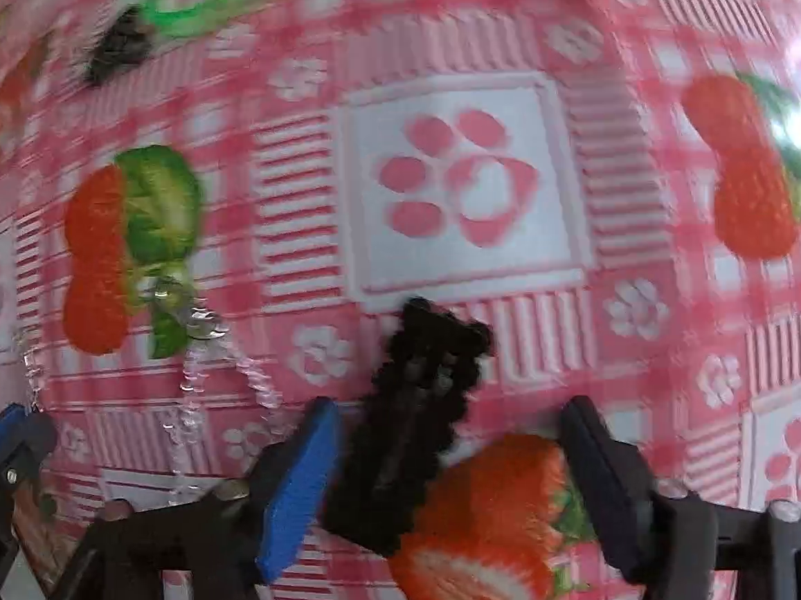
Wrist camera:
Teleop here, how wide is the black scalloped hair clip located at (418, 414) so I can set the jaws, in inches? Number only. 1.1
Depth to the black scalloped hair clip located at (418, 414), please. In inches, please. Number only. 4.6
